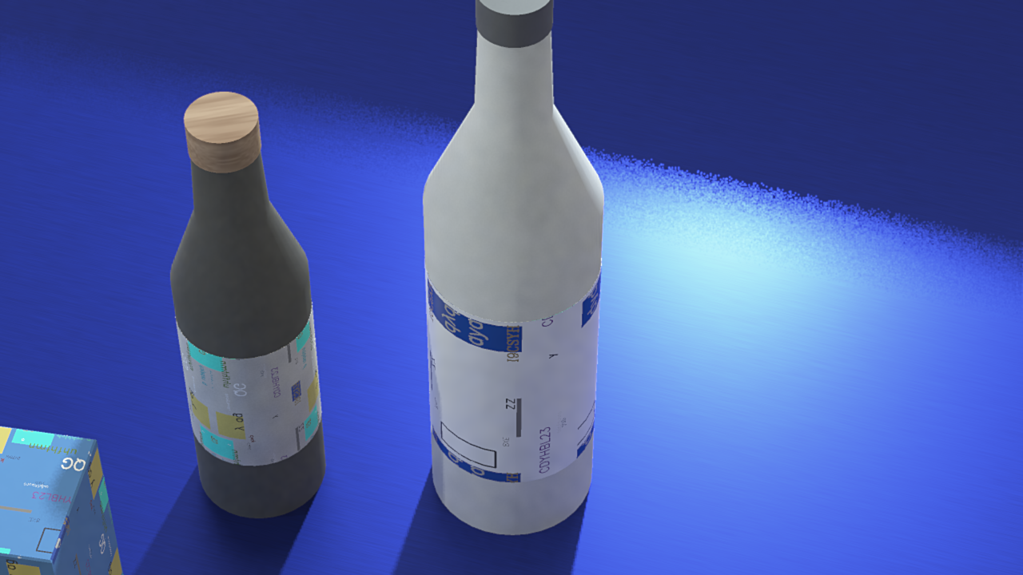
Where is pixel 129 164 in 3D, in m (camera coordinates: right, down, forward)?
(-0.203, -0.065, 1.297)

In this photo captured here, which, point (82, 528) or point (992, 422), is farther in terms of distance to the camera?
point (992, 422)

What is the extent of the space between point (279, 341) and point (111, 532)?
0.111m

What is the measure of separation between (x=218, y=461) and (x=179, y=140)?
25.3 centimetres

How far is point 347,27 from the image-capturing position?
4.494ft

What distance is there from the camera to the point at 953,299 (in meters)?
1.234

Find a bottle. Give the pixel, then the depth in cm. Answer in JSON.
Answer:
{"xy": [245, 323], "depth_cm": 103.9}

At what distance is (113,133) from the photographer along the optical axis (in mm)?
1312

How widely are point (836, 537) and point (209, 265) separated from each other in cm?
32.3

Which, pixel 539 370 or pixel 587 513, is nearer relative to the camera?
pixel 539 370

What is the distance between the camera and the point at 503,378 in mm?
1051

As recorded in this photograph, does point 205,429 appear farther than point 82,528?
Yes

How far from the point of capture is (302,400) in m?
1.096

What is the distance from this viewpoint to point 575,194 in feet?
3.274

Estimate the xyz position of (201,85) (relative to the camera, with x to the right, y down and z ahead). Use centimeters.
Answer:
(-17.0, -11.1, 133.8)

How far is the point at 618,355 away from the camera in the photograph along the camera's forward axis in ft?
3.965

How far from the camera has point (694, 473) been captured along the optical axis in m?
1.159

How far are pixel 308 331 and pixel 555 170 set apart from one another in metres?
0.154
